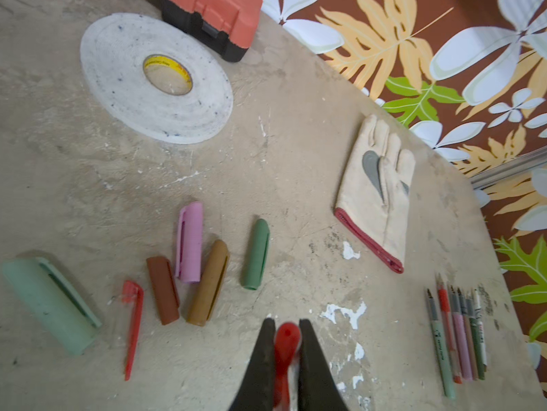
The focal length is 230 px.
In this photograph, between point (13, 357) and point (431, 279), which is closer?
point (13, 357)

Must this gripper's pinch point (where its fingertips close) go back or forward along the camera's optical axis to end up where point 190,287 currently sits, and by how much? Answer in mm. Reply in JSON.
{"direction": "forward", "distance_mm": 77}

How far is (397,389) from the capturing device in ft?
0.79

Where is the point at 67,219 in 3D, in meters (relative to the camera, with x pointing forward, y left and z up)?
(0.150, 0.128, -0.008)

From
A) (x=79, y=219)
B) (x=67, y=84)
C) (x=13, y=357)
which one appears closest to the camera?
(x=13, y=357)

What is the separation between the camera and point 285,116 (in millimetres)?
294

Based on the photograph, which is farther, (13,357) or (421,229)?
(421,229)

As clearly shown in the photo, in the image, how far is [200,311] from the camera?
0.16m

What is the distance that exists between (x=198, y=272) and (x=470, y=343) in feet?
1.36

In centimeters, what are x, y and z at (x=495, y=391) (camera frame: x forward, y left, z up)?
(34.2, -34.6, -27.0)

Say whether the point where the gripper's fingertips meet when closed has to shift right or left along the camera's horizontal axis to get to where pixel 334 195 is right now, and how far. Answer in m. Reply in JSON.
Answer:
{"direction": "right", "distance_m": 0.074}

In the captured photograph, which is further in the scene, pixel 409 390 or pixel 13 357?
pixel 409 390

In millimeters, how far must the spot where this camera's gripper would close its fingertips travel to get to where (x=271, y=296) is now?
111

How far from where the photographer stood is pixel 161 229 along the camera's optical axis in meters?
0.17

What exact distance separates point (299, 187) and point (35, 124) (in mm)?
216

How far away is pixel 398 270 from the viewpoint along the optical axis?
29.9cm

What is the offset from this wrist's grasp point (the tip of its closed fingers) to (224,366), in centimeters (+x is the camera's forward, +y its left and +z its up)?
(7.2, 3.9, -5.7)

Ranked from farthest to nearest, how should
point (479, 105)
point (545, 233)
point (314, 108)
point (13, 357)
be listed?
1. point (545, 233)
2. point (479, 105)
3. point (314, 108)
4. point (13, 357)

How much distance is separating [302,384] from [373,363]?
21.6cm

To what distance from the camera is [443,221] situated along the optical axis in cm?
44.4

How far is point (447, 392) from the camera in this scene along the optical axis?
277 mm

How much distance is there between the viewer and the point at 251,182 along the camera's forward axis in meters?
0.23

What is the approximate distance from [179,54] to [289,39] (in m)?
0.21

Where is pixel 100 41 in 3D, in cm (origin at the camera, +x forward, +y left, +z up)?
(18.8, 13.7, 12.1)

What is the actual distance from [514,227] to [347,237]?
25.48 inches

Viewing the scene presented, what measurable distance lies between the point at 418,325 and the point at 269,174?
0.27m

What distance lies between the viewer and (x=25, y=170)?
0.485ft
